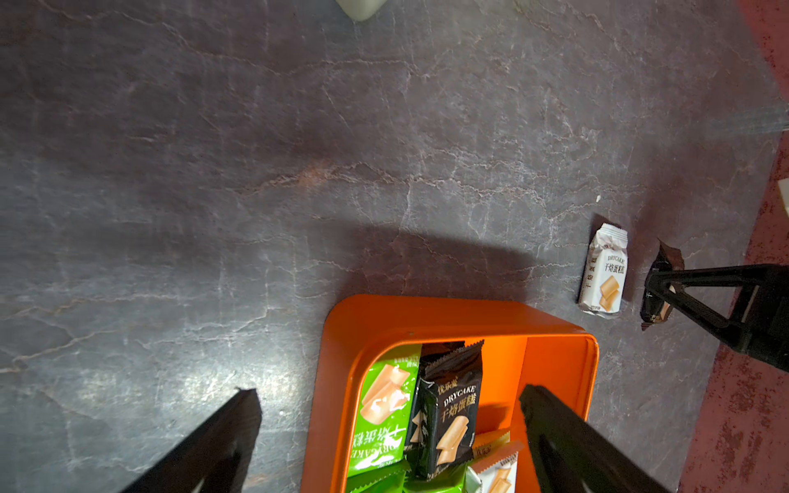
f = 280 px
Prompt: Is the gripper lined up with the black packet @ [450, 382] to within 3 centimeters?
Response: nope

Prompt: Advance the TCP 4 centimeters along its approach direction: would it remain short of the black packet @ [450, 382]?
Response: yep

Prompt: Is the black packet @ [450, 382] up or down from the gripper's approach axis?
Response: down

